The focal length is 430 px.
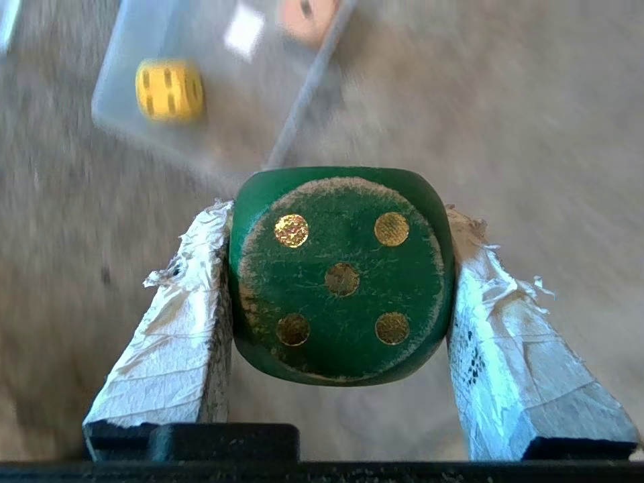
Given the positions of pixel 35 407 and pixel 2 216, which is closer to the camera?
pixel 2 216

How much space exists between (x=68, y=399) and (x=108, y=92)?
43.7cm

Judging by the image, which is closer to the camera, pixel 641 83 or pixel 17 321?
pixel 641 83

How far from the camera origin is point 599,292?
1.598 ft

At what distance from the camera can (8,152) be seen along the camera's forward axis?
0.50m

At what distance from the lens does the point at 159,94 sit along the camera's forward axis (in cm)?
40.7

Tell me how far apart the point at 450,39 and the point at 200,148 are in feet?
0.92

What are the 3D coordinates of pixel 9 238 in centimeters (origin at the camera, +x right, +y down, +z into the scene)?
(-40.5, -0.4, 53.0)

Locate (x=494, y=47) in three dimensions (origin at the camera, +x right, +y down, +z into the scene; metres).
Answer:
(0.167, -0.188, 0.425)

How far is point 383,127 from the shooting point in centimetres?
45.4

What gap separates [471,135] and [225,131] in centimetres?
25.9

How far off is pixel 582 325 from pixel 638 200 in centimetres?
14.8

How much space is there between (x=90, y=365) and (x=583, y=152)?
0.66 meters

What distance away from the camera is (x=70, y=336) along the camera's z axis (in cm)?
56.5

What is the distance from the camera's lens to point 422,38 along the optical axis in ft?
1.40

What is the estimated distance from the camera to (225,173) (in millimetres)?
480

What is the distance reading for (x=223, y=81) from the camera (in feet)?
1.48

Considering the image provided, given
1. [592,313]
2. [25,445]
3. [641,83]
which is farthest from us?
[25,445]

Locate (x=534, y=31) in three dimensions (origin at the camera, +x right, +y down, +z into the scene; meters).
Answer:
(0.201, -0.200, 0.419)

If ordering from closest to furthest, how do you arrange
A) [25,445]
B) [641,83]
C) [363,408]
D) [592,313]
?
[641,83]
[592,313]
[363,408]
[25,445]

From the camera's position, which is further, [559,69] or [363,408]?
[363,408]

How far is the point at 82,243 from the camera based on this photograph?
522mm

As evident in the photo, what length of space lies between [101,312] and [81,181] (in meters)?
0.17
